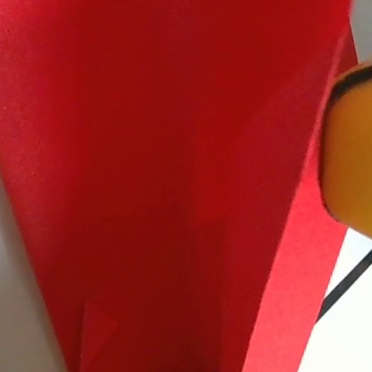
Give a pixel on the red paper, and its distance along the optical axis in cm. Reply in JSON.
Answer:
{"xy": [146, 141], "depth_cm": 8.4}

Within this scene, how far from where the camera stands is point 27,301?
0.245ft

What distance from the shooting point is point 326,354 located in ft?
0.399

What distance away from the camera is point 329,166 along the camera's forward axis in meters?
0.056

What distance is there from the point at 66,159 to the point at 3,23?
0.022 metres

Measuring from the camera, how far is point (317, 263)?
118mm

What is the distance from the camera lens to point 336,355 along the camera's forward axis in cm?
12.5

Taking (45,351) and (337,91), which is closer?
(337,91)

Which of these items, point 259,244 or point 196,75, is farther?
point 196,75

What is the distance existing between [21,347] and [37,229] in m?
0.019

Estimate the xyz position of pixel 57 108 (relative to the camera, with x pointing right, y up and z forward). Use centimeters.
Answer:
(-2.0, 1.2, 7.7)

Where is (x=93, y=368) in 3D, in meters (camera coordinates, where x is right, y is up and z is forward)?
(-0.016, -0.031, 0.079)

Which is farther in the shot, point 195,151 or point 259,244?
point 195,151

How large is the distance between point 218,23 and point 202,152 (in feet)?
0.080

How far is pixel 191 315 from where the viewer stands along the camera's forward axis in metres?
0.089

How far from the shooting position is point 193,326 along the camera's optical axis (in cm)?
8.9

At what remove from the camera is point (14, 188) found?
0.074 meters

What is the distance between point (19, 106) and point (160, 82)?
0.081ft
